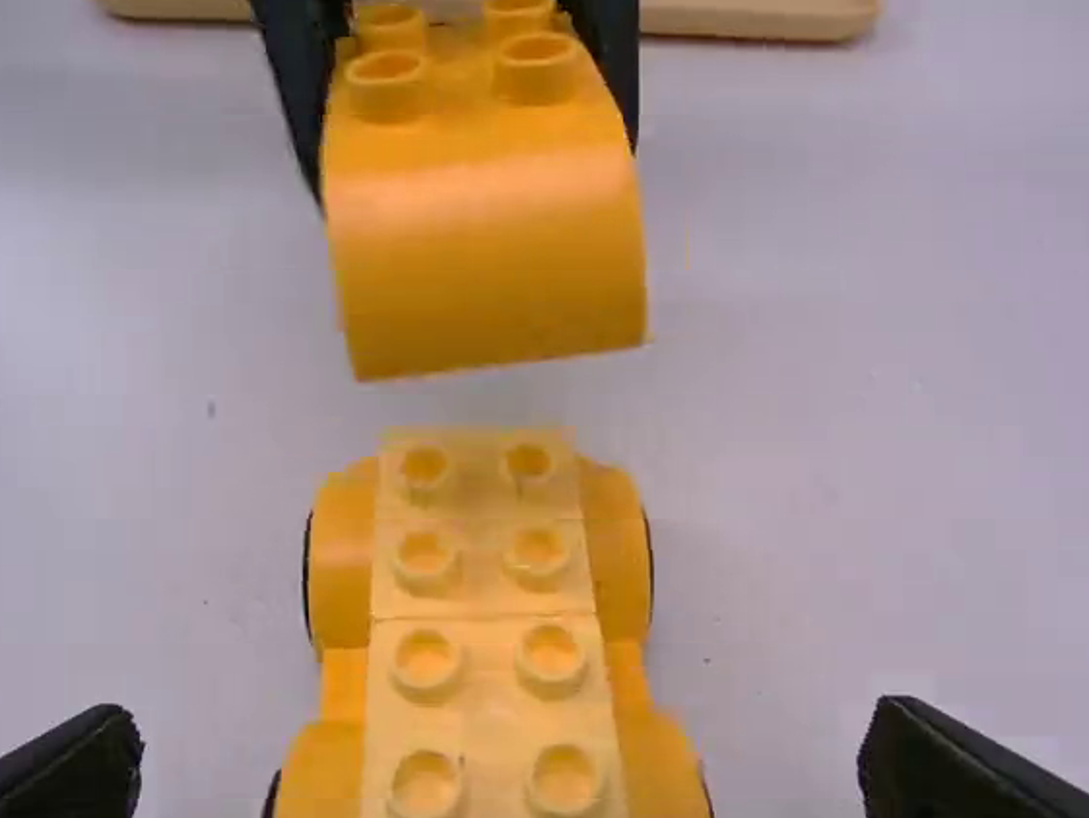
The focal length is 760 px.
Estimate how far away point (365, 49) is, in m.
0.093
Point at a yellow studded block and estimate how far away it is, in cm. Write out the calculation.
Pixel: (484, 208)
Endpoints: (323, 198), (631, 161)
Size in pixels = √((631 − 323)² + (198 − 161)²) = 310 px
Actual size ≈ 3.1 cm
Distance = focal length × actual size / size in pixels = 760 × 3.1 / 310 = 7.6 cm
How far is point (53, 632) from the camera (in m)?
0.145
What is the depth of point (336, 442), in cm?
18.0
